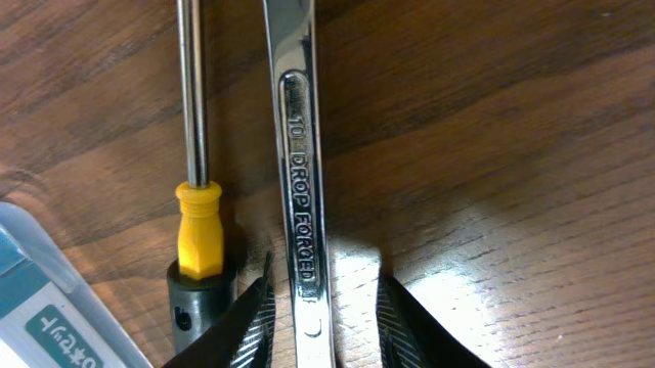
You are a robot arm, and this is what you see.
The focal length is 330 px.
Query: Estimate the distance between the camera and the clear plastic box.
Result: The camera is 9.8 cm from the clear plastic box.
